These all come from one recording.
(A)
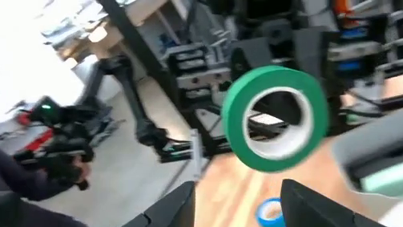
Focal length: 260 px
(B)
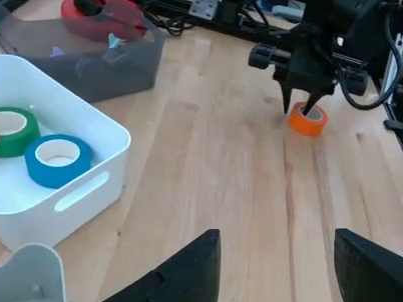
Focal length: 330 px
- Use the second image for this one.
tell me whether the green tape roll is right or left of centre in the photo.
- Left.
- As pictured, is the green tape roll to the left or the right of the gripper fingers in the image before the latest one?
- Right.
